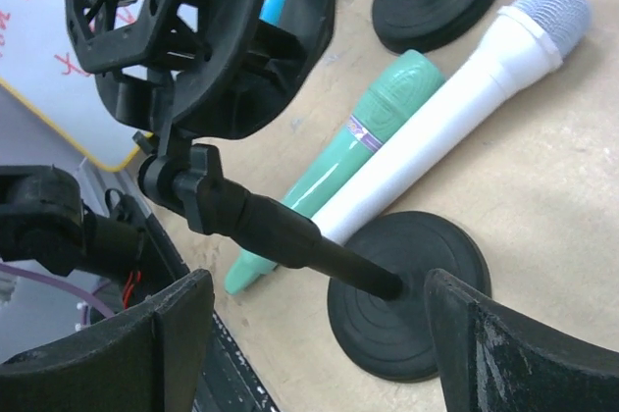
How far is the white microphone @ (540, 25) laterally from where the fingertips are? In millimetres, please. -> right: 122 millimeters
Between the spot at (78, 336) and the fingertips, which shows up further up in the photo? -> the fingertips
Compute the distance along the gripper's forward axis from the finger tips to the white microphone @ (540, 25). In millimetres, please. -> around 156 millimeters
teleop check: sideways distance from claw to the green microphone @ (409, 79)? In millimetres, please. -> right: 59 millimeters
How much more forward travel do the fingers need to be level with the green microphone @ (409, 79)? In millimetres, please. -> around 176 millimeters
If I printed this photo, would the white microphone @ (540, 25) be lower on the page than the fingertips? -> no
